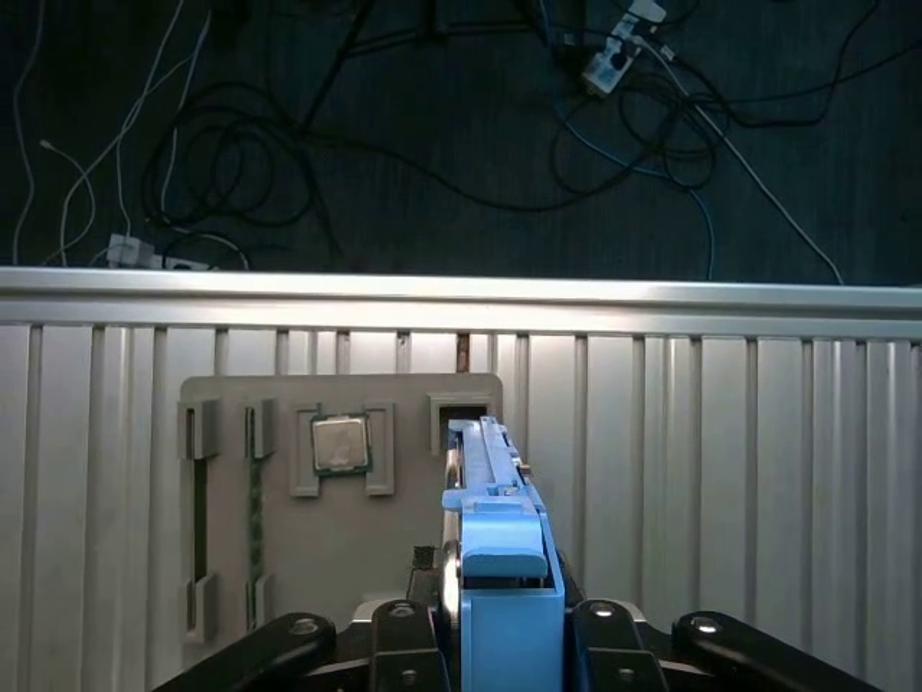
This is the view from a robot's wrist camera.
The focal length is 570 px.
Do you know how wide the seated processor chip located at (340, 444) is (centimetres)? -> 3.4 centimetres
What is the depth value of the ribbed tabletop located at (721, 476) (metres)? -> 0.386 metres
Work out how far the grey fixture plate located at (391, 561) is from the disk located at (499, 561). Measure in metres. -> 0.273 metres
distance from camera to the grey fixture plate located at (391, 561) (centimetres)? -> 36.5 centimetres
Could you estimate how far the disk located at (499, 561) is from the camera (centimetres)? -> 11.3 centimetres
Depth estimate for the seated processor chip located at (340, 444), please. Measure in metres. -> 0.355 metres
